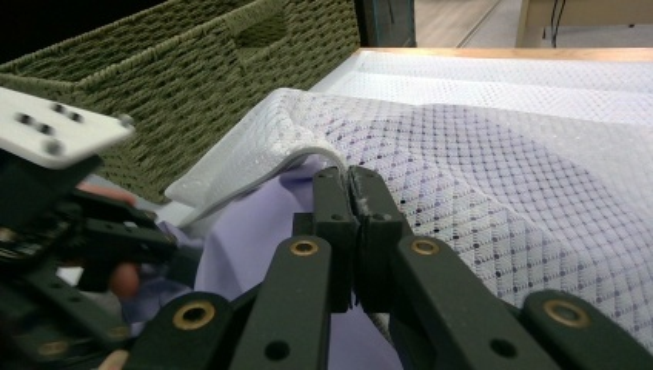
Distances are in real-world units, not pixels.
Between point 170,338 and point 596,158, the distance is 27 cm.
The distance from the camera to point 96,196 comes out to 19 cm.
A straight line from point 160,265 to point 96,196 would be 5 cm long.
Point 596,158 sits 22 cm from the camera.
